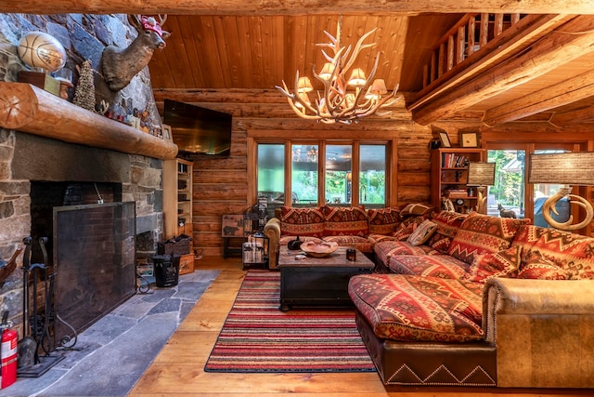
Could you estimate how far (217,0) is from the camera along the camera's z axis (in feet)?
5.18

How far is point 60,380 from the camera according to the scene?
1887 mm

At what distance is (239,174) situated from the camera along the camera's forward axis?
207 inches

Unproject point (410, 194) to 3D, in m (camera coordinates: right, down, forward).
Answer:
(1.96, -0.06, 5.33)

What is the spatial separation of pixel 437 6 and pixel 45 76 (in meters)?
2.46

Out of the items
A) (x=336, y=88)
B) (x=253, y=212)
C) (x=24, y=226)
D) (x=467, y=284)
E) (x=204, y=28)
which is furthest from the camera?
(x=253, y=212)

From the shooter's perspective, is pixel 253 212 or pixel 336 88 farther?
pixel 253 212

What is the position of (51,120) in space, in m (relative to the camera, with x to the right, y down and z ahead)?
(-1.59, -0.51, 2.00)

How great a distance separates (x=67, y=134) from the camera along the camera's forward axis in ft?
7.29

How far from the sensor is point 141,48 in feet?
9.81

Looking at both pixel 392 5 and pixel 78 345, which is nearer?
pixel 392 5

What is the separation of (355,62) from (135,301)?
14.6ft

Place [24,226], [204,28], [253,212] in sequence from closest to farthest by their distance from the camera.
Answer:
1. [24,226]
2. [204,28]
3. [253,212]

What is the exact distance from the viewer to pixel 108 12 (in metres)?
1.64

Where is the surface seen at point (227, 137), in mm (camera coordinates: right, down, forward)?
(-1137, -1007, 5086)

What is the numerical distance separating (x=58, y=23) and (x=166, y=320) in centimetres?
256

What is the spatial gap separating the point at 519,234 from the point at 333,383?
205cm

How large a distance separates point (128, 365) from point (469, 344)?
2.14 meters

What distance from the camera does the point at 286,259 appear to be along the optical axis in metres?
3.02

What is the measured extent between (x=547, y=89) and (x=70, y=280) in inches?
218

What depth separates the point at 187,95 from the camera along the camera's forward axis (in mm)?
5176

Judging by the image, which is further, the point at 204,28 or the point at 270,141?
the point at 270,141

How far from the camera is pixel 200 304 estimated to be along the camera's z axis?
3098 mm
